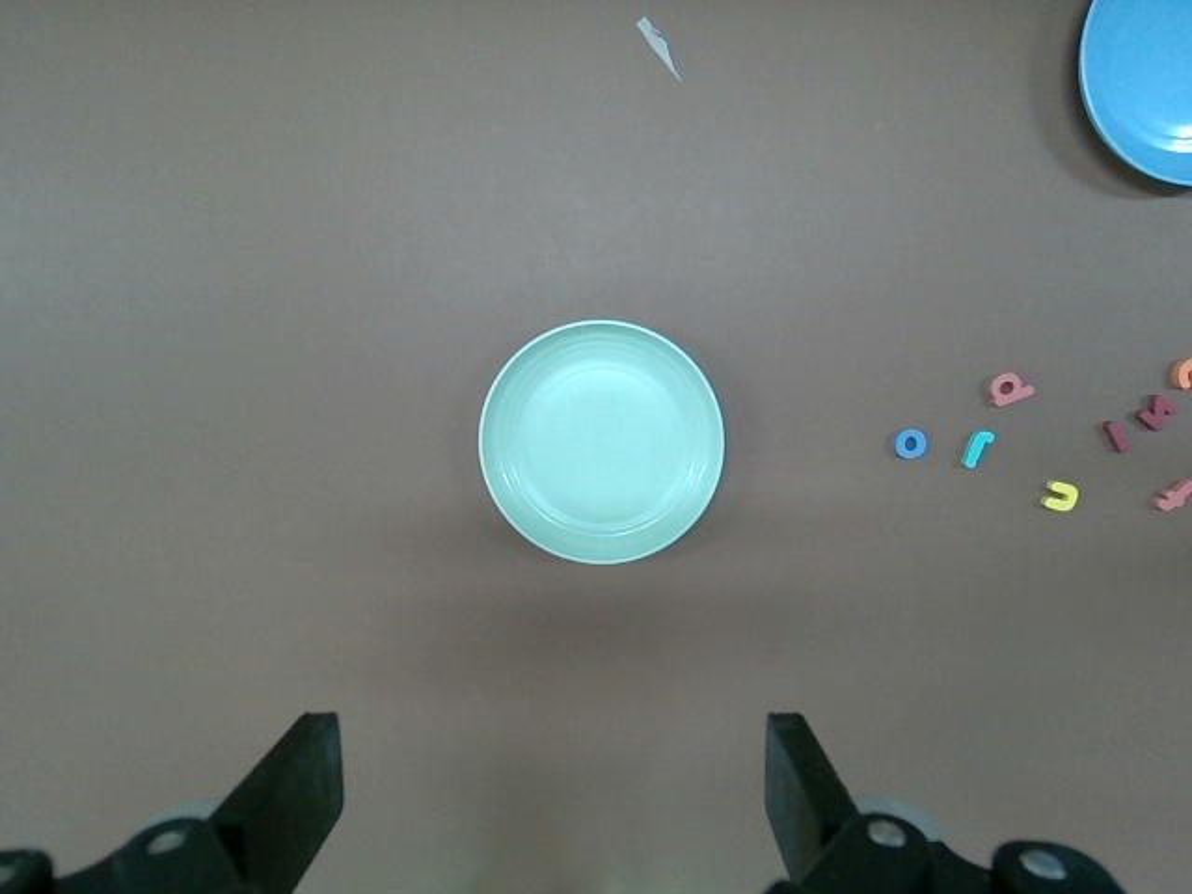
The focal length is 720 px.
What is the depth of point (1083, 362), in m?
0.585
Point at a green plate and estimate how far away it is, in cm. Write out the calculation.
Pixel: (602, 427)
Edges: (479, 442), (723, 442)
Apparent size = 723 - 479 = 244 px
Physical size ≈ 19.7 cm
Depth = focal length × physical size / apparent size = 720 × 19.7 / 244 = 58.1 cm
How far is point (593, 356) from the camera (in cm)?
58.7
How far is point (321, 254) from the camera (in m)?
0.589
